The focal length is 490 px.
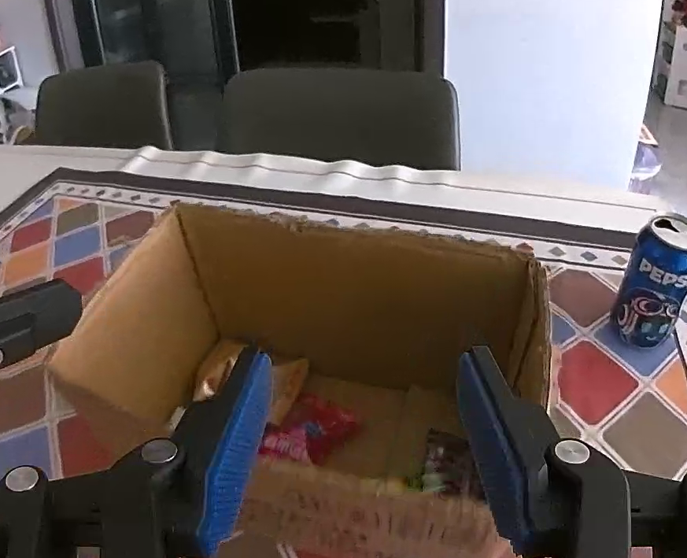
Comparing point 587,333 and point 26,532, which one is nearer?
point 26,532

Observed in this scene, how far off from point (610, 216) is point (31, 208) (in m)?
0.816

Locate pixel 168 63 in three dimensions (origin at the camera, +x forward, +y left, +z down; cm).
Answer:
(162.4, 67.7, -79.9)

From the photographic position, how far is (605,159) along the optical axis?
125.6cm

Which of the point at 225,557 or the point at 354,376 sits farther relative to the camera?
the point at 354,376

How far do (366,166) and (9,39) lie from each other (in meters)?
1.995

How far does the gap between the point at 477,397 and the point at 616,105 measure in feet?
4.496

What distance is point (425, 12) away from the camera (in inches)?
44.86

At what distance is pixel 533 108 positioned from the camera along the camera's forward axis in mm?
1228

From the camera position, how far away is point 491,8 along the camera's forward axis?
1079mm

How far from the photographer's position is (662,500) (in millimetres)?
66

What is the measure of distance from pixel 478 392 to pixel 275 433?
0.236 m

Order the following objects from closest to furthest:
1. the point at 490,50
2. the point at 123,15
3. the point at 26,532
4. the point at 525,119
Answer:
the point at 26,532, the point at 490,50, the point at 525,119, the point at 123,15

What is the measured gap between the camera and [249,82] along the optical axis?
688 mm

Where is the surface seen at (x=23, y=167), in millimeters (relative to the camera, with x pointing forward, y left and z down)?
(756, 610, -193)

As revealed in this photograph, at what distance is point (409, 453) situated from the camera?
0.312 m

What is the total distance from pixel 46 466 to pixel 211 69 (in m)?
1.588

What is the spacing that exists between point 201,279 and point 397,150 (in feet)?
1.331

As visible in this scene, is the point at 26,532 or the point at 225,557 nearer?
the point at 26,532

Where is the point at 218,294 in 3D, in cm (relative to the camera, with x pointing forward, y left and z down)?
(34.9, 9.2, 1.3)

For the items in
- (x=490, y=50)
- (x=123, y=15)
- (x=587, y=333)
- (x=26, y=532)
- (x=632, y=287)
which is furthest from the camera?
(x=123, y=15)

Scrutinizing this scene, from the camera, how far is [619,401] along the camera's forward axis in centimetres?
33.3

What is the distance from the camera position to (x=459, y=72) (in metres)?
1.222
